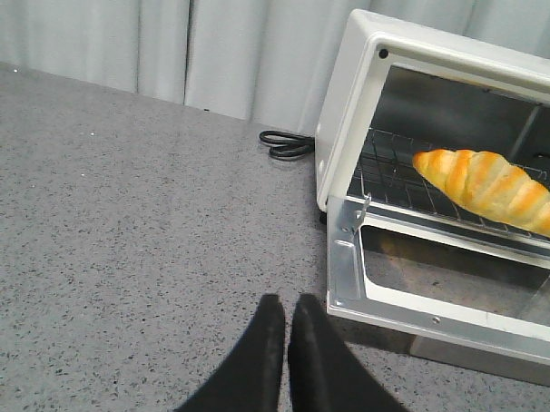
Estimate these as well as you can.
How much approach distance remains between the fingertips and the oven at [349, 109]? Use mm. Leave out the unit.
315
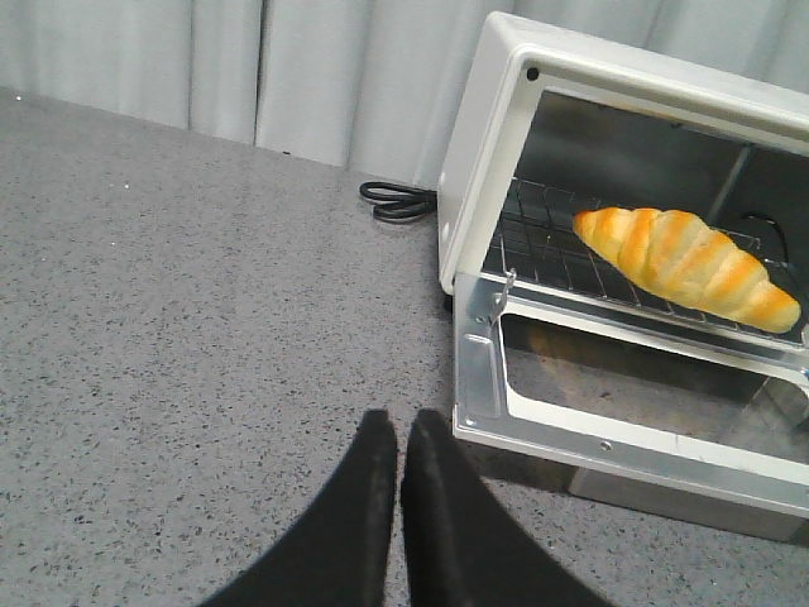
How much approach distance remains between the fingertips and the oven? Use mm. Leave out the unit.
314
